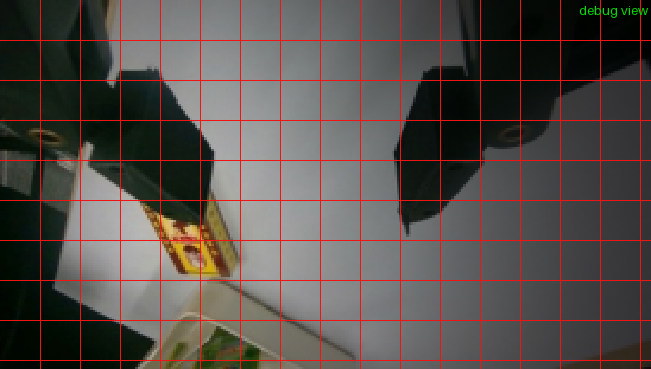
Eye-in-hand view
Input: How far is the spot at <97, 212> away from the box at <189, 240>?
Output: 12.4 centimeters
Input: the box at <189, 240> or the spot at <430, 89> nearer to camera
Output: the spot at <430, 89>
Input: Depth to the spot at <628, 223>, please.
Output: 23.3 centimeters
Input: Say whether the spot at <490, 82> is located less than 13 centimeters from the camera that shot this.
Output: yes
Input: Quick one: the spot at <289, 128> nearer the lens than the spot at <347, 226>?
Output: yes
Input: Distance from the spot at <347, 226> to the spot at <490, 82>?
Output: 23.5 centimeters
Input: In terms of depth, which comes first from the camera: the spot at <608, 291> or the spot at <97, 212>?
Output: the spot at <608, 291>
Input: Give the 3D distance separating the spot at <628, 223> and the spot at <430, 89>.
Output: 24.8 centimeters
